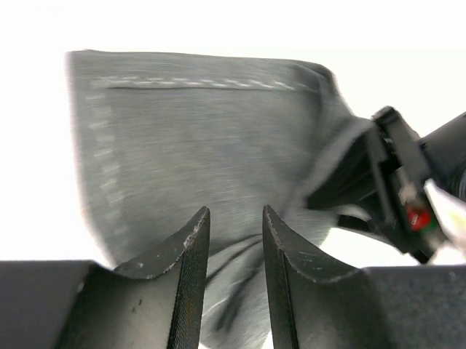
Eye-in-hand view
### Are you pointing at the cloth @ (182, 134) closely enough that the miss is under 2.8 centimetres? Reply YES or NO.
NO.

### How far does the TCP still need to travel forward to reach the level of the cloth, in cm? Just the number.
9.4

